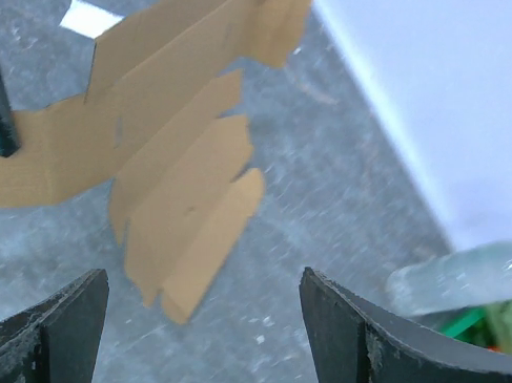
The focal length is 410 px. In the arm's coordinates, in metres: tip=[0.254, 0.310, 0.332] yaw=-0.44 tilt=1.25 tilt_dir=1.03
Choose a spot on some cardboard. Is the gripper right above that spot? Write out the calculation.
Cardboard: at (145, 129)
Spot straight below the gripper: (116, 344)
Gap right in the image ≈ -0.004 m
Gap up in the image ≈ 0.150 m
Image right, in the arm's axes = (cos(yaw), sin(yaw)) = (cos(-0.44), sin(-0.44)) = (0.905, -0.426)
Image up, in the arm's axes = (-sin(yaw), cos(yaw)) = (0.426, 0.905)
Move = gap right · image right + gap up · image up = -0.004 · (0.905, -0.426) + 0.150 · (0.426, 0.905) = (0.060, 0.137) m
Goal = tip + move = (0.254, 0.310) + (0.060, 0.137) = (0.314, 0.447) m
Distance to move = √(0.060² + 0.137²) = 0.150 m
Lined up (within 0.02 m)? 0.150 ≥ 0.02, so no
